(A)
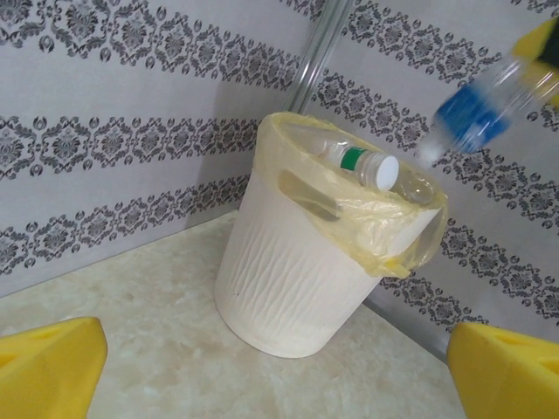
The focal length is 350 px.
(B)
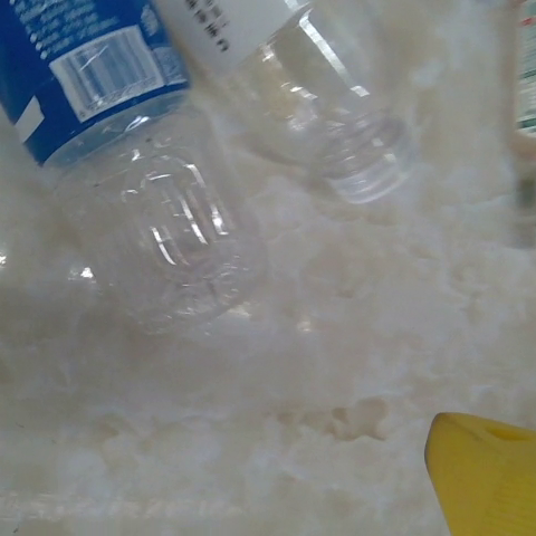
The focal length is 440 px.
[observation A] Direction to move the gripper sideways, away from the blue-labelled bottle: left.
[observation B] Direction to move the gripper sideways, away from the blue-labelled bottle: right.
